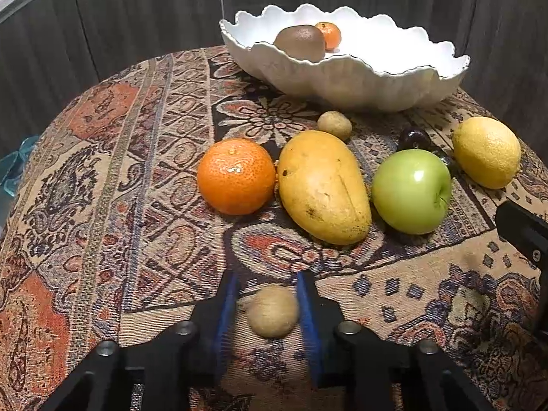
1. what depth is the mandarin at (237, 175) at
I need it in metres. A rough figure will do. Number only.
0.14
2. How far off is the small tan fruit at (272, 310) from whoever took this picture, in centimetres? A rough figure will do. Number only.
10
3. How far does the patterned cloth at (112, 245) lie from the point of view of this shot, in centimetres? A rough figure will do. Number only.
14
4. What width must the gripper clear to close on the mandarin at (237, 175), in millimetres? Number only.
43
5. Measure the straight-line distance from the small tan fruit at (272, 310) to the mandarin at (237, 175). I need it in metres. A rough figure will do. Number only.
0.07
